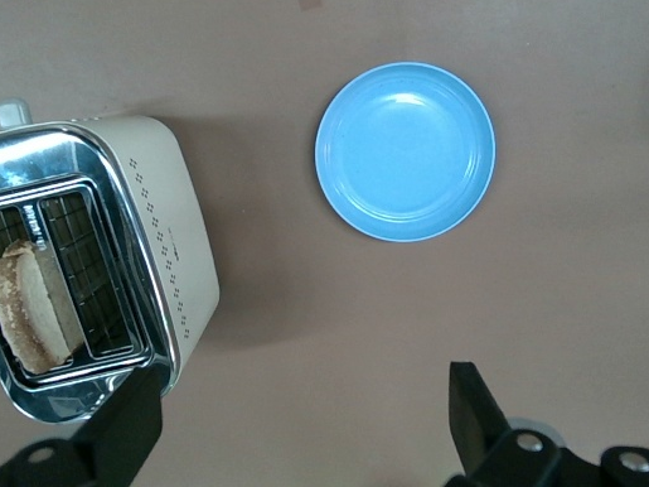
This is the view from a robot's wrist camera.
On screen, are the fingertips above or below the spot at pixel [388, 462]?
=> above
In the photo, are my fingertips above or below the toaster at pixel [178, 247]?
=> below
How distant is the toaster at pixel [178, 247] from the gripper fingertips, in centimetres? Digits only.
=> 32.3
